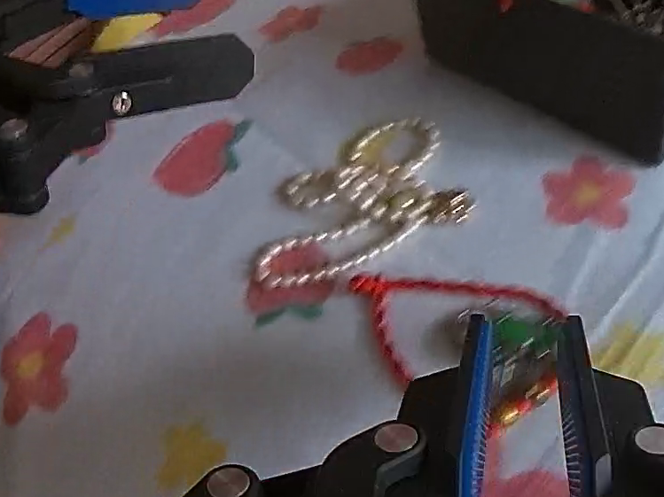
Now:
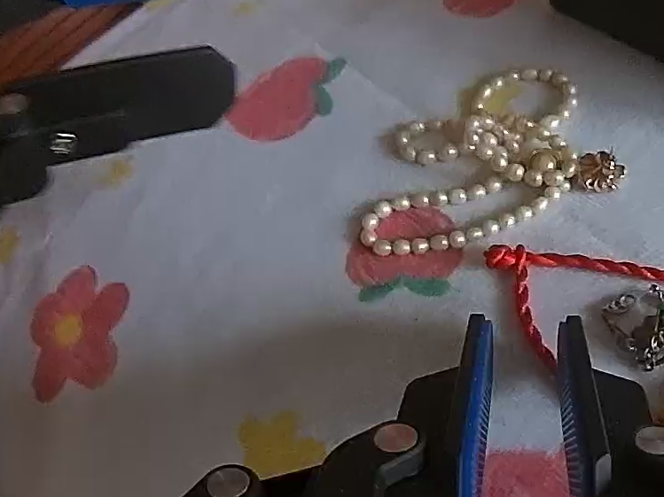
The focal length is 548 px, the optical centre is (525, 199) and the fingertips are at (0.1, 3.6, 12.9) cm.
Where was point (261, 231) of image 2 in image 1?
[178, 274]
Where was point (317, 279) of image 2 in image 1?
[221, 312]
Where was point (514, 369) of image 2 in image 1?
[372, 379]
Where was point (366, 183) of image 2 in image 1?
[260, 229]
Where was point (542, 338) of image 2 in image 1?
[394, 354]
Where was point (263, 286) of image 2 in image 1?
[180, 320]
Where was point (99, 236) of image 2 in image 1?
[49, 288]
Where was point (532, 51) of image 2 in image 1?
[408, 102]
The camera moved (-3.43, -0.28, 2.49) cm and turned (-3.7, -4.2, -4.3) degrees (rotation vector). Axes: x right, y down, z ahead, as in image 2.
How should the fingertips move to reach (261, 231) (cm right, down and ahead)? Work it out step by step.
Same point in image 1: (178, 274)
Lens distortion: too large to triangulate
Estimated depth ≈ 16.2 cm
Right of the camera ≈ -8.5 cm
Down from the camera ≈ 1.0 cm
Offset = (right, down, depth) - fingertips = (-8.5, 1.0, 16.2) - (0.1, 3.6, 12.9) = (-8.6, -2.6, 3.3) cm
Would closing now pinch that exact spot? no
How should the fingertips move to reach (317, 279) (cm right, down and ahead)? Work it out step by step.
Same point in image 1: (221, 312)
Lens distortion: too large to triangulate
Estimated depth ≈ 15.0 cm
Right of the camera ≈ -6.0 cm
Down from the camera ≈ 2.3 cm
Offset = (right, down, depth) - fingertips = (-6.0, 2.3, 15.0) - (0.1, 3.6, 12.9) = (-6.1, -1.3, 2.1) cm
Would closing now pinch that exact spot? no
